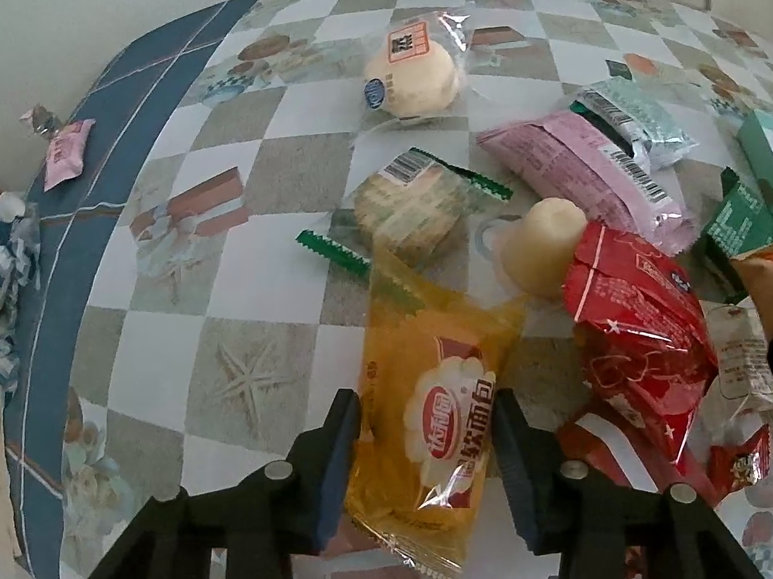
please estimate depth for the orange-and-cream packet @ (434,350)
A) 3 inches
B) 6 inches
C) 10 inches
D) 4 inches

D

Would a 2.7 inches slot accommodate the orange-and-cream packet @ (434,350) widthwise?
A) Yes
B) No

A

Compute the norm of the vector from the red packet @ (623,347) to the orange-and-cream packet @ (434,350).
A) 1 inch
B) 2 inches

B

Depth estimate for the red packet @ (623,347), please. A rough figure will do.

4 inches.

